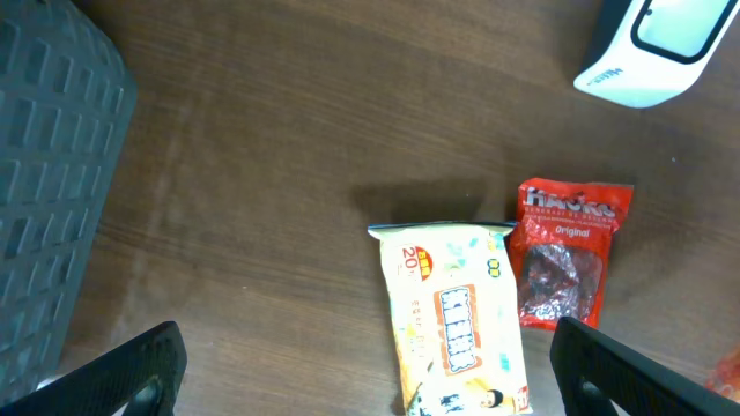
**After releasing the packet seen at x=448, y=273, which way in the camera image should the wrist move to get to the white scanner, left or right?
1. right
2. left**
1

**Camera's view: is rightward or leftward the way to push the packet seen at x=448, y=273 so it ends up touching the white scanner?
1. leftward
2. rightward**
2

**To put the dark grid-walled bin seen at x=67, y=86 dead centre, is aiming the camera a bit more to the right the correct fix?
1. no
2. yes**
1

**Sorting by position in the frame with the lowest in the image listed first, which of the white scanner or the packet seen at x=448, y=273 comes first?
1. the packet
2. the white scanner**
1

